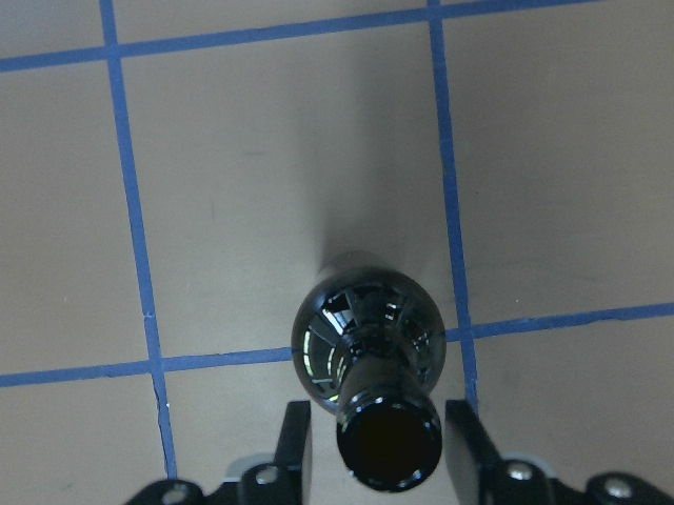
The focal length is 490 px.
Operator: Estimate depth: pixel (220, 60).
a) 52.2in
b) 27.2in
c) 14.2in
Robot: c
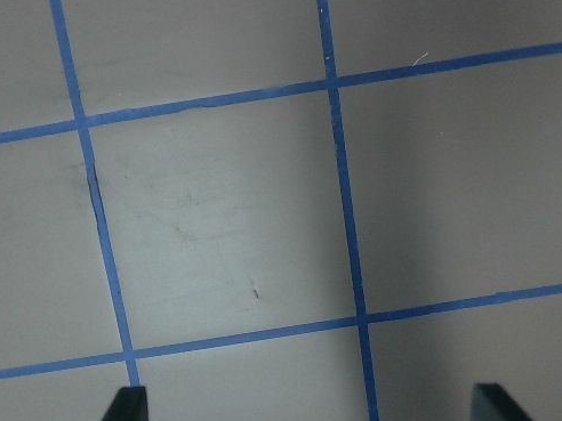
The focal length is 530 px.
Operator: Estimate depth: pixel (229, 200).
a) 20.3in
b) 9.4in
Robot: a
